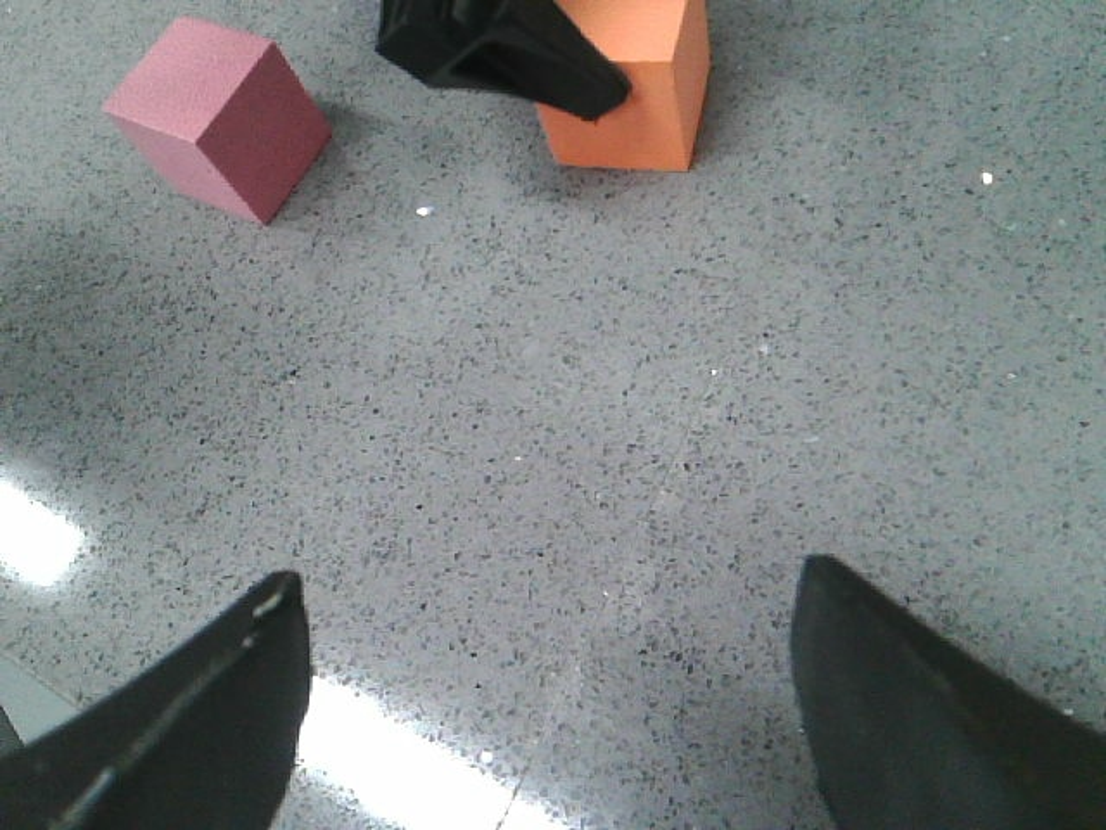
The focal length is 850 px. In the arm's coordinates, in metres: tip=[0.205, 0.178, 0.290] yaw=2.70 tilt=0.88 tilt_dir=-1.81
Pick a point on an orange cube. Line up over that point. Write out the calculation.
Orange cube: at (654, 38)
Spot straight below the gripper: (707, 756)
Gap right in the picture ≈ 0.013 m (measured in the arm's xy plane; from this camera angle, the point appears left of the landing spot)
Gap up in the picture ≈ 0.241 m
Picture right, in the arm's axes = (cos(yaw), sin(yaw)) = (cos(2.70), sin(2.70)) = (-0.904, 0.427)
Picture up, in the arm's axes = (-sin(yaw), cos(yaw)) = (-0.427, -0.904)
Move = gap right × picture right + gap up × picture up = 0.013 × (-0.904, 0.427) + 0.241 × (-0.427, -0.904) = (-0.115, -0.212) m
Target = tip + move = (0.205, 0.178) + (-0.115, -0.212) = (0.090, -0.034) m
Distance to move = √((-0.115)² + (-0.212)²) = 0.241 m
Lined up before the move (within 0.02 m)? 0.241 ≥ 0.02, so no
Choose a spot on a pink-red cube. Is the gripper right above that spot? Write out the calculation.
Pink-red cube: at (216, 111)
Spot straight below the gripper: (707, 756)
Gap right in the picture ≈ -0.170 m
Gap up in the picture ≈ 0.250 m
Picture right, in the arm's axes = (cos(yaw), sin(yaw)) = (cos(2.70), sin(2.70)) = (-0.904, 0.427)
Picture up, in the arm's axes = (-sin(yaw), cos(yaw)) = (-0.427, -0.904)
Move = gap right × picture right + gap up × picture up = -0.170 × (-0.904, 0.427) + 0.250 × (-0.427, -0.904) = (0.047, -0.299) m
Target = tip + move = (0.205, 0.178) + (0.047, -0.299) = (0.252, -0.121) m
Distance to move = √(0.047² + (-0.299)²) = 0.303 m
Lined up (within 0.02 m)? 0.303 ≥ 0.02, so no
